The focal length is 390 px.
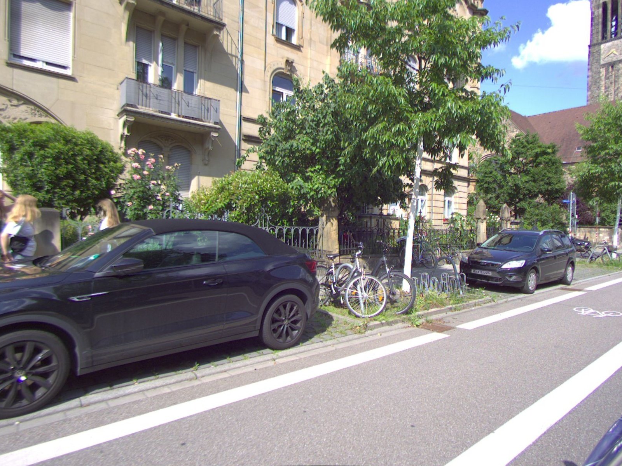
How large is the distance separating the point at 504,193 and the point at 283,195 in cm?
4321

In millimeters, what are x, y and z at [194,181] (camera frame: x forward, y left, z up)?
(14463, 4344, 1862)

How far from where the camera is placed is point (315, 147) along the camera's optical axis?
11271mm

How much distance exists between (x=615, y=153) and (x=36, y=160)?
22866 mm

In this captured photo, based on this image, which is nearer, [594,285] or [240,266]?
[240,266]

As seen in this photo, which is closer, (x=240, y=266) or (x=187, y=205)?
(x=240, y=266)

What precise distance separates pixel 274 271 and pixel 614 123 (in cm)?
2006

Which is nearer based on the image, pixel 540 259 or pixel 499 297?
pixel 499 297

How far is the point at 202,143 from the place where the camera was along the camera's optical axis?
14615 mm

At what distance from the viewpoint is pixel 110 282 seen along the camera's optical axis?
11.4 feet

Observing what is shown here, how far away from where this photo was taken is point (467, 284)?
10.2 m

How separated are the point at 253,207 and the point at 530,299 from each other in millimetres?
6781

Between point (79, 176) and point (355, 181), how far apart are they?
6.59 m

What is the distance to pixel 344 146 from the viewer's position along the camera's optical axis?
920cm

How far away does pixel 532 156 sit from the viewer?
40.0 metres

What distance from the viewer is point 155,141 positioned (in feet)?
45.0

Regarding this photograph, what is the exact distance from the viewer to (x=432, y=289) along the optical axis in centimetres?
790

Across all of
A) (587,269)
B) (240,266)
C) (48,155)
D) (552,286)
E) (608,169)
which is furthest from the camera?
(608,169)

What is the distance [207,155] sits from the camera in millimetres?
14687

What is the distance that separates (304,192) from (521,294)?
5874mm

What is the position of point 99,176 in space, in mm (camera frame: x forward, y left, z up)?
(9207, 4973, 1279)

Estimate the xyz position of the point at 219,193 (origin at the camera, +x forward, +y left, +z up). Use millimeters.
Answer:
(9813, 2325, 960)

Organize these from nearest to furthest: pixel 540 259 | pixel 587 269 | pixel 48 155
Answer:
pixel 48 155 < pixel 540 259 < pixel 587 269
